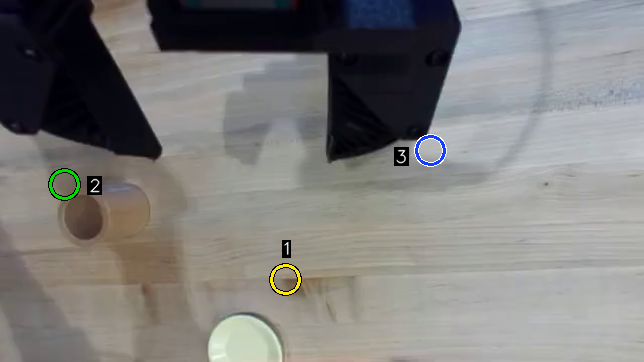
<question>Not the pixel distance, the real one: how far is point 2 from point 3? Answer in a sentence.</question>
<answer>As the crow flies, point 2 to point 3 is 40.4 centimetres.</answer>
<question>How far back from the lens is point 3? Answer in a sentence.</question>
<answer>Point 3 sits 34.1 centimetres from the camera.</answer>
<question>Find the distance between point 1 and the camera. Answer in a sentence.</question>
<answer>Point 1 sits 37.2 centimetres from the camera.</answer>
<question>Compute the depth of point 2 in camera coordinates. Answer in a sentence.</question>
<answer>The range from the camera to point 2 is 41.9 centimetres.</answer>
